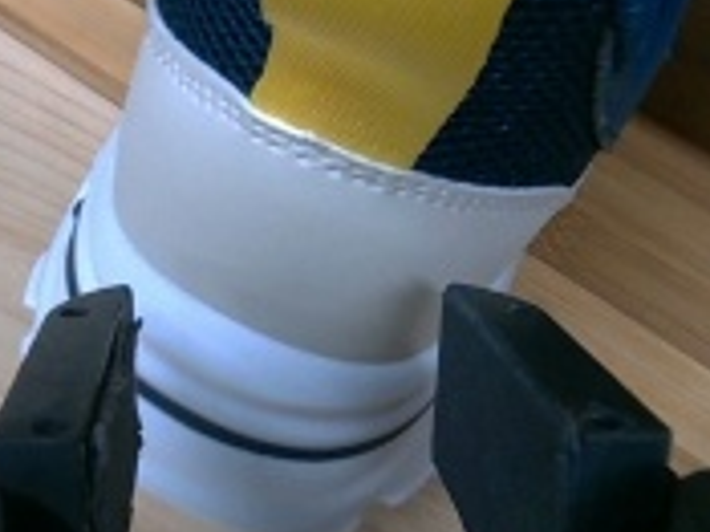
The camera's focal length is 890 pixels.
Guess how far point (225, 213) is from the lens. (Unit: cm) 12.1 centimetres
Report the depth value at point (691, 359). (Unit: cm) 19.8 centimetres
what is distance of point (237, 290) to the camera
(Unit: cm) 12.8 centimetres
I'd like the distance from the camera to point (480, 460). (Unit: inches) 3.6 inches
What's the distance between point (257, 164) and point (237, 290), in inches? 0.9 inches
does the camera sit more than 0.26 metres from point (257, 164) no
